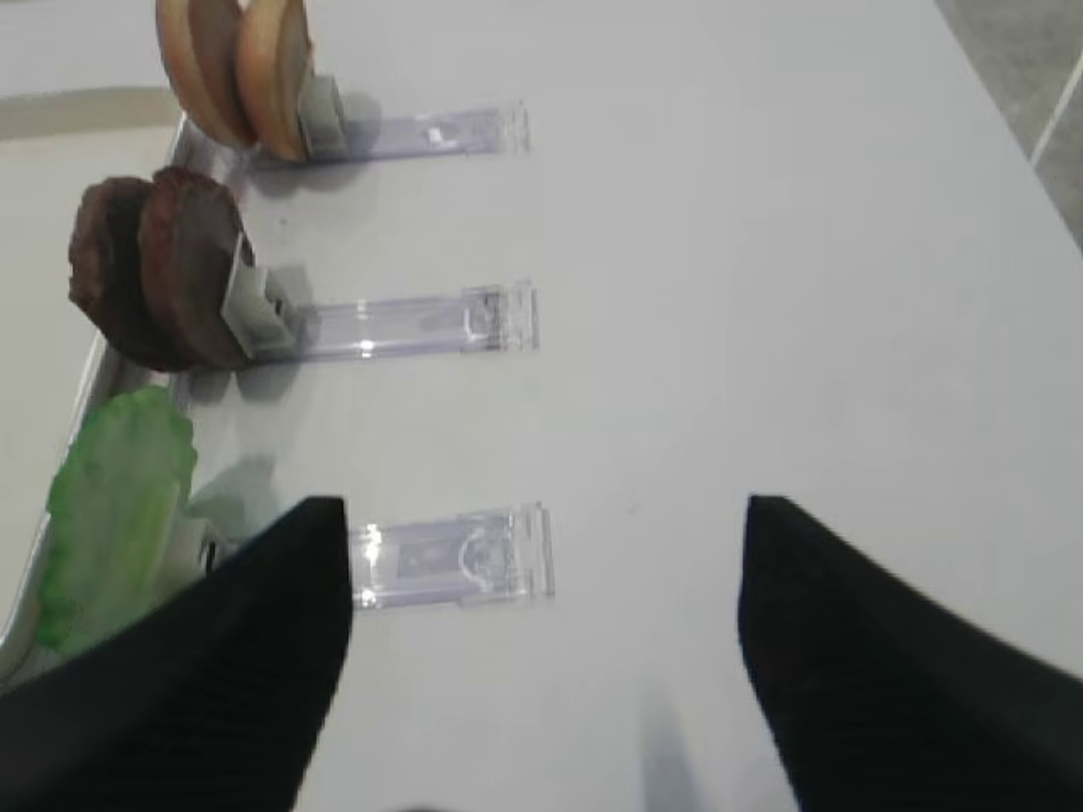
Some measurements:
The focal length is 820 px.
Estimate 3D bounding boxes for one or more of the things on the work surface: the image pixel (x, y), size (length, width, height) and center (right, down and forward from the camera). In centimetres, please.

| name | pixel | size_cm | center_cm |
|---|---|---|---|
| clear plastic holder | [268, 325] | [13.9, 3.7, 4.2] | [-7.3, -5.1, 39.3] |

